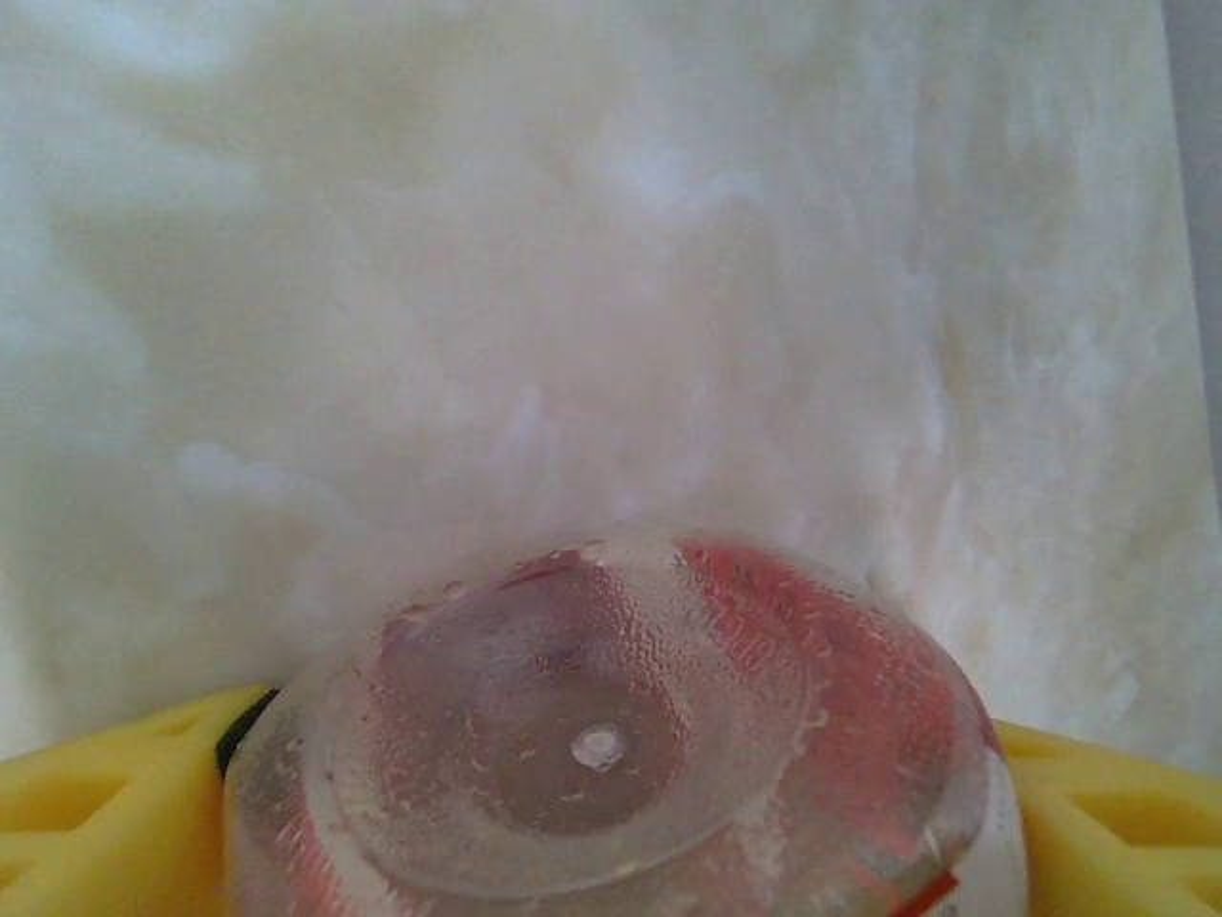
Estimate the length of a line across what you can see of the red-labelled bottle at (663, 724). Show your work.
Physical size ≈ 7.0 cm
Edges: (256, 724), (990, 724)
Size in the image = 990 - 256 = 734 px
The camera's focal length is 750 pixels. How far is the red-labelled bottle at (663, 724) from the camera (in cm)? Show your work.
Distance = focal length · physical size / size in the image = 750 · 7.0 / 734 = 7.2 cm
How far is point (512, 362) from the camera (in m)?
0.098
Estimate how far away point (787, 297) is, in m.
0.116
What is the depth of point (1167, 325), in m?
0.170
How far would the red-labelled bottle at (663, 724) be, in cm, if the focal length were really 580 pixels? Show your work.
Distance = focal length · physical size / size in the image = 580 · 7.0 / 734 = 5.5 cm
